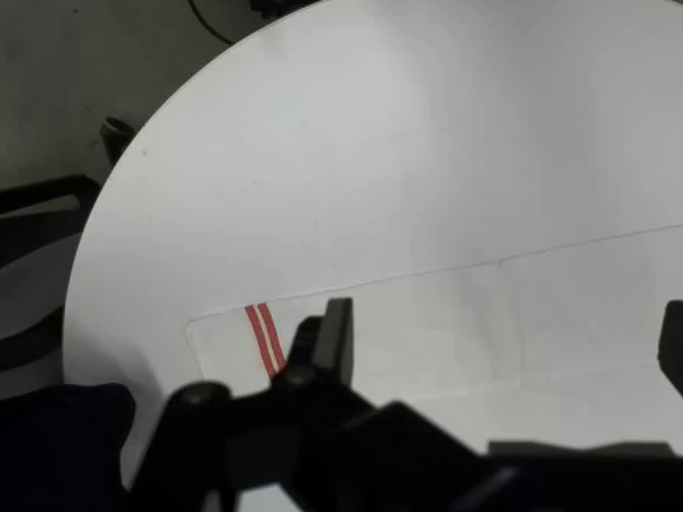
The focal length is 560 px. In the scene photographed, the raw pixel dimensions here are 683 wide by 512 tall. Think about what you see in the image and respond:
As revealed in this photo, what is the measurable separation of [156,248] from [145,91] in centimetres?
87.5

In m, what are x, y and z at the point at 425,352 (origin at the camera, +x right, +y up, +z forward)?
(0.089, -0.103, 0.588)

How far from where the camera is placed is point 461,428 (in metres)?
0.607

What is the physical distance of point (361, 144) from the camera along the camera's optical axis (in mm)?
536

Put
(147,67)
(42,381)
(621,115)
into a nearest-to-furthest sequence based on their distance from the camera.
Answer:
(621,115) < (42,381) < (147,67)

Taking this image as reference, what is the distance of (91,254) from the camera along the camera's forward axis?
623mm

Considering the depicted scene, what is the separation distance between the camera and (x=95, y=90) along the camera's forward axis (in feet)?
4.531

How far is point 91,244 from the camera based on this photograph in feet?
2.031

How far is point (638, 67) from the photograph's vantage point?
469 millimetres

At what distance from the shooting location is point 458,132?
515 millimetres

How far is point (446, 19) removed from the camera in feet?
1.603

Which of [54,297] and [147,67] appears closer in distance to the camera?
[54,297]

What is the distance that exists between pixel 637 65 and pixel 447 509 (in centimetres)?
50.5

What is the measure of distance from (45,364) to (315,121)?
411 mm

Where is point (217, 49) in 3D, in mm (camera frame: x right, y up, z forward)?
(-275, 464, 1297)

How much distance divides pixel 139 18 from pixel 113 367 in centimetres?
94.5

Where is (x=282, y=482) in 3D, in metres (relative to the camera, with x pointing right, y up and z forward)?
(-0.012, -0.046, 0.117)

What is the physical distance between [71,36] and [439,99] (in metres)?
1.155

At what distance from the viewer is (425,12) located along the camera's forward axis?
490 mm

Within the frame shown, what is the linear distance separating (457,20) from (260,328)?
36.3 centimetres

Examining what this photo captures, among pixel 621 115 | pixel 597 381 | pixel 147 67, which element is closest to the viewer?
pixel 621 115

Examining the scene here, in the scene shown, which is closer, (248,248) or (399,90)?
(399,90)

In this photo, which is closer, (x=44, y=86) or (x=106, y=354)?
(x=106, y=354)
